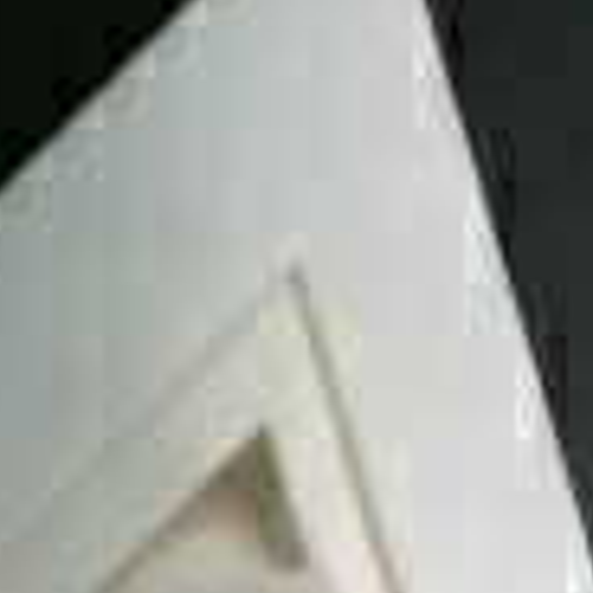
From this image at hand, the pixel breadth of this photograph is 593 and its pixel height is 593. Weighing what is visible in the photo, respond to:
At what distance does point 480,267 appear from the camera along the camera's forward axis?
0.121m

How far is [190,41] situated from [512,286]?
0.060 m

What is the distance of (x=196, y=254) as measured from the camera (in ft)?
0.373

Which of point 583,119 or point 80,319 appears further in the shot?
point 583,119

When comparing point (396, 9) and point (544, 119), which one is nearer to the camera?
point (396, 9)

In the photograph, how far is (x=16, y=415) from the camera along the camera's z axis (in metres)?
0.111

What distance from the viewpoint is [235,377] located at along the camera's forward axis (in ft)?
0.379

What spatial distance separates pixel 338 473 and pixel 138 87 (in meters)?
0.034

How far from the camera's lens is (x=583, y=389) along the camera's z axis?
0.155m

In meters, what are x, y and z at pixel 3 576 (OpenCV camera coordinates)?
(-0.033, 0.018, 0.111)

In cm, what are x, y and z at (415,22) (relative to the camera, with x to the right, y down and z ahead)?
(1.3, -1.8, 11.8)

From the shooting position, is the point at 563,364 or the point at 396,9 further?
the point at 563,364

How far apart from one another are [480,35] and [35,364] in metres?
0.071

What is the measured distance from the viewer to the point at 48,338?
11.1 cm

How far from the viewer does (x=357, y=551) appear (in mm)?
120

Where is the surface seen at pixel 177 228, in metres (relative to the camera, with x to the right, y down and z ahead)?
(-0.013, -0.004, 0.113)

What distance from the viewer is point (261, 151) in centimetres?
11.5

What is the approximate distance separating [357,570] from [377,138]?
2.8 cm

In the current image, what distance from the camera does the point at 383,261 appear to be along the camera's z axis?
11.8 centimetres

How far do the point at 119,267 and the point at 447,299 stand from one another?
0.124ft
